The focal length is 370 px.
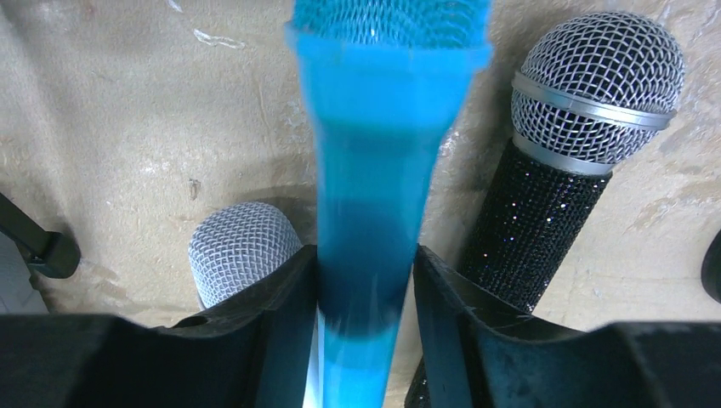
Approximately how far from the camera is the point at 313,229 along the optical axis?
17.6 cm

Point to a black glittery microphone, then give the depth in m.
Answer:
[587, 110], 0.110 m

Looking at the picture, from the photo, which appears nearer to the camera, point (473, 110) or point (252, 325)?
point (252, 325)

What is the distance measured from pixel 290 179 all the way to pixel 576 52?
4.54 inches

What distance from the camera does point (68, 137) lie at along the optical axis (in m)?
0.14

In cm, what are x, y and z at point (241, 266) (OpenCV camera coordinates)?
(-4.7, 2.1, 13.6)

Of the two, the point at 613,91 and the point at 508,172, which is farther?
the point at 508,172

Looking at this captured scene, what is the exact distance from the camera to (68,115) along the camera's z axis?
5.46 inches

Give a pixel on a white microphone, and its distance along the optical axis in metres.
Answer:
[242, 242], 0.138 metres

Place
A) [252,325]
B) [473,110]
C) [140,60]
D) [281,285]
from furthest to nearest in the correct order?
[473,110] → [140,60] → [281,285] → [252,325]

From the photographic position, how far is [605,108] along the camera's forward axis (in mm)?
108

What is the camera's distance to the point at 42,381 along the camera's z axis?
0.03 metres

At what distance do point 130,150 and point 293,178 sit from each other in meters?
0.07

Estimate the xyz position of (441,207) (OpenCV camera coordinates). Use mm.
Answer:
(35, -1, 177)

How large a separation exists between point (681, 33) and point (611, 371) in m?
0.17

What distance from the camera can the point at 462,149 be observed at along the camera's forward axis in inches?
6.39

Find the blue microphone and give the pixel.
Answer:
[378,170]

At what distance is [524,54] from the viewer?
0.474 feet

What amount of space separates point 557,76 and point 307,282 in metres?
0.10

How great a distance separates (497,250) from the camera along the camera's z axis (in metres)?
0.15
